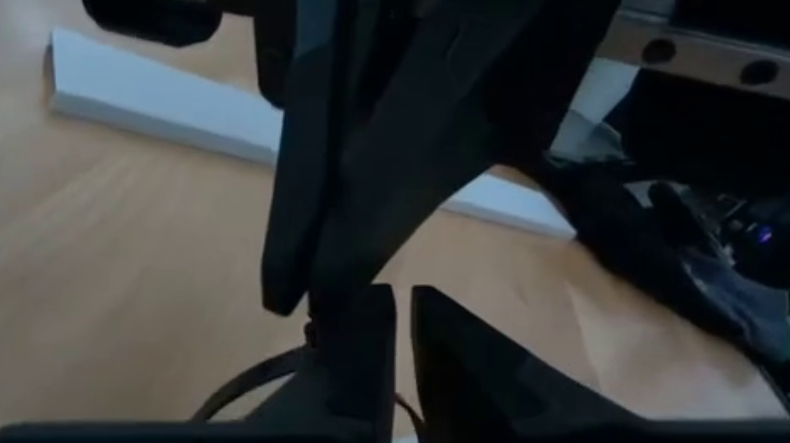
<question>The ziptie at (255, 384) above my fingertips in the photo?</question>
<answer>no</answer>
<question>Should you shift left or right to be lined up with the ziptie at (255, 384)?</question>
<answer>left</answer>
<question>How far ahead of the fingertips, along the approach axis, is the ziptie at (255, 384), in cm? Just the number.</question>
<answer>3</answer>
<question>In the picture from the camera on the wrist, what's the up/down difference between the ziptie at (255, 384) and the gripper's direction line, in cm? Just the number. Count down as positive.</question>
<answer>4</answer>
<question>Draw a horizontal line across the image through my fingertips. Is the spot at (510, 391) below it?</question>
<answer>yes</answer>
